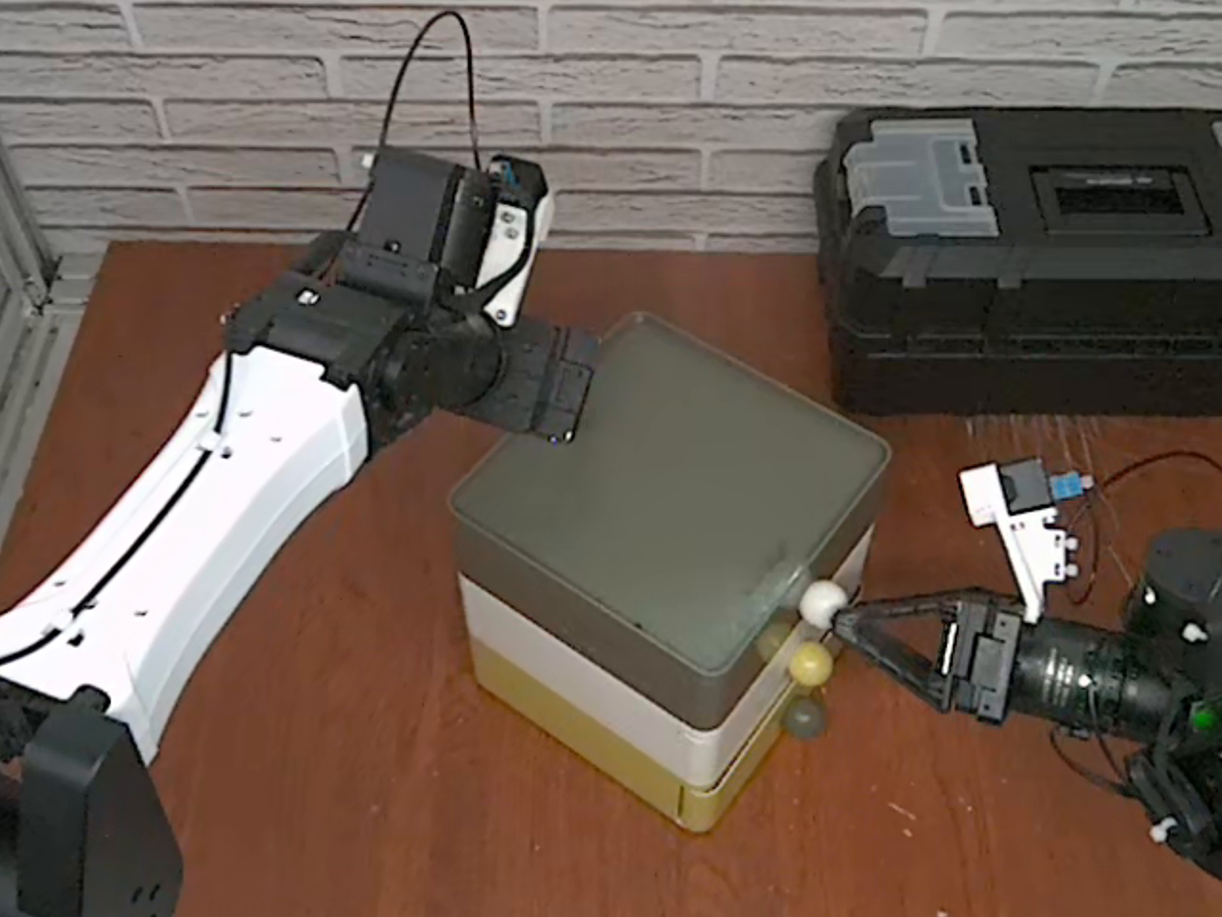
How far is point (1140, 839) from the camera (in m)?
0.906
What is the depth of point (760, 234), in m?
1.239
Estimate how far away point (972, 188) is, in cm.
104.5
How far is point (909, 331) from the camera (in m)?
1.036
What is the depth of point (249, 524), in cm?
53.6
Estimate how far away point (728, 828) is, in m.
0.913
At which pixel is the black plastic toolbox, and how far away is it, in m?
(1200, 195), 1.043 m
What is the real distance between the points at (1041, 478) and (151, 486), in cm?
47.5
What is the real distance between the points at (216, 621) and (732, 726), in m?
0.360
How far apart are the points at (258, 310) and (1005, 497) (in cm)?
41.9
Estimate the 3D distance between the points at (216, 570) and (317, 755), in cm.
46.9
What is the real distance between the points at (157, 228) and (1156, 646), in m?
0.921
